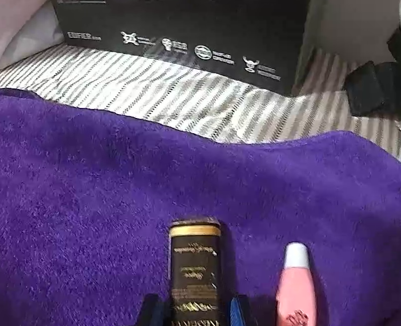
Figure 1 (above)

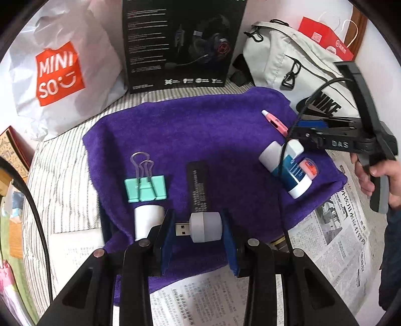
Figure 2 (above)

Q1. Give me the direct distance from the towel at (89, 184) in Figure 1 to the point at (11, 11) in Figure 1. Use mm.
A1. Around 196 mm.

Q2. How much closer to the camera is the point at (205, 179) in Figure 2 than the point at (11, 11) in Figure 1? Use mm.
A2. 44 mm.

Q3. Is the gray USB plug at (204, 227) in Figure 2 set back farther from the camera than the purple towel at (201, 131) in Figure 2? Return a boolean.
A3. False

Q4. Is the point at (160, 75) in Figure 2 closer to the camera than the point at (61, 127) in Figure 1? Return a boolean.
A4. False

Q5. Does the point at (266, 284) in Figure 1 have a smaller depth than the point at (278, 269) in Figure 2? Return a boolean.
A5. False

